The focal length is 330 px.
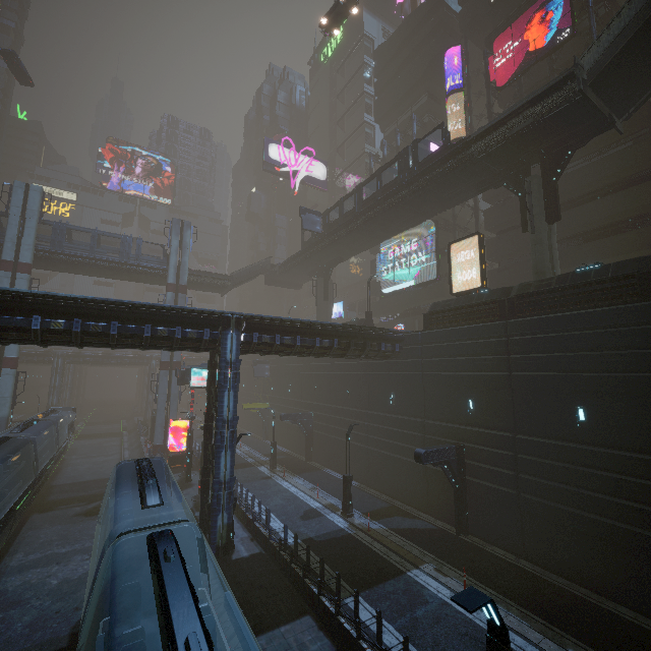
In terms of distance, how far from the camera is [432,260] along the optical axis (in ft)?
117

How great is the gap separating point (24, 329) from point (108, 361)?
5004cm

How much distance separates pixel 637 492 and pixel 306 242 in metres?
35.6

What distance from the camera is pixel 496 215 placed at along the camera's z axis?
30125mm

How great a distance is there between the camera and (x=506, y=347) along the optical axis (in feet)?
57.9

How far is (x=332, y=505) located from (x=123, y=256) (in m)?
33.9

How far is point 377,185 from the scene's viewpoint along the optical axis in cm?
2919

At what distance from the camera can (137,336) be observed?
1538 centimetres

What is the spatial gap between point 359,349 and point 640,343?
1383 cm

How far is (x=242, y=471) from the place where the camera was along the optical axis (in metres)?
29.9

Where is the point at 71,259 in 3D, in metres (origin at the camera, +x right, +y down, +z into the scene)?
(-26.73, -6.91, 34.28)

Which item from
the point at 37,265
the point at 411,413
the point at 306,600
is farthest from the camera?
the point at 37,265

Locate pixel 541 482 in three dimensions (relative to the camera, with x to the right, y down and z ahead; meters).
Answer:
(10.35, 7.53, 15.59)

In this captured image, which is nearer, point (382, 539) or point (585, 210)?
point (382, 539)

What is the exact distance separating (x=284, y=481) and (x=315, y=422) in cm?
749

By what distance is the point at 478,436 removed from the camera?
60.6 feet

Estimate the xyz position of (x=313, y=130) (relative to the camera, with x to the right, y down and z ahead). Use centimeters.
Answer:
(-268, -4466, 7462)

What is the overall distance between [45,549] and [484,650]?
74.4ft

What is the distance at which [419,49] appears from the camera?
41.7 m

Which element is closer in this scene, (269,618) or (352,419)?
(269,618)

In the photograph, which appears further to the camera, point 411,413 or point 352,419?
point 352,419

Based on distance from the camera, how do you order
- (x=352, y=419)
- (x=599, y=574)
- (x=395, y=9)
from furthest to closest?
1. (x=395, y=9)
2. (x=352, y=419)
3. (x=599, y=574)

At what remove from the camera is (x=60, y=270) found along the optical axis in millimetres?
36562
